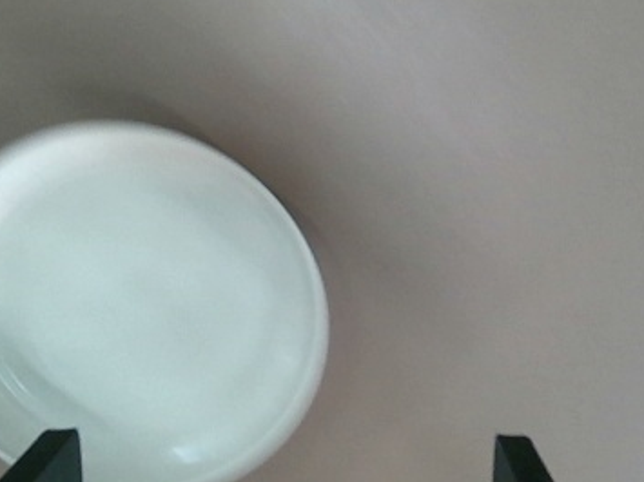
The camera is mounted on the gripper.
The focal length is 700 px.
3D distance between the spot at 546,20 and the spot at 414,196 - 0.112 m
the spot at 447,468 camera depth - 0.414 m
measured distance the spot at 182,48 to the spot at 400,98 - 0.112 m
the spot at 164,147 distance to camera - 0.335 m
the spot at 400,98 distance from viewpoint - 0.355 m
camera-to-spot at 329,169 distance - 0.363 m
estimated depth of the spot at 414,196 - 0.369 m
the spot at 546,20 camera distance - 0.347 m
